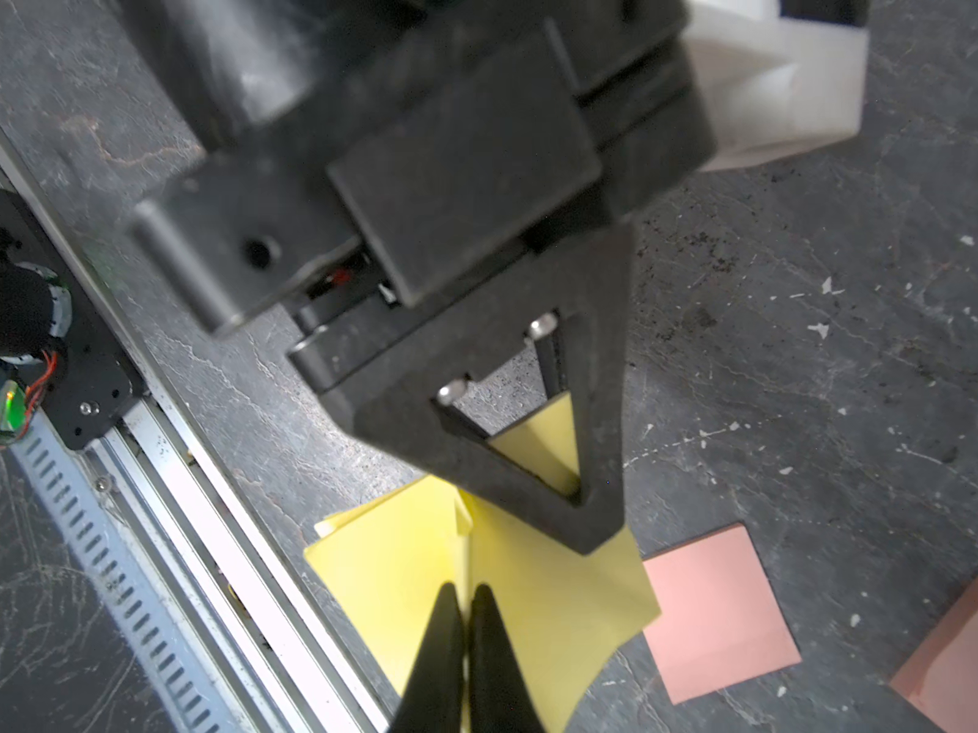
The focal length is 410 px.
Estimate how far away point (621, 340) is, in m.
0.087
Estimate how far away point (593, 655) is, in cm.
12.1
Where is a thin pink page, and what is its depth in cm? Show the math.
Pixel: (719, 637)
Endpoints: (647, 640), (772, 591)
Span in pixels = √((772 - 647)² + (640 - 591)²) = 134 px
Physical span ≈ 7.8 cm
Distance = focal length · physical span / span in pixels = 410 · 7.8 / 134 = 23.9 cm
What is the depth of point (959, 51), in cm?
24.0
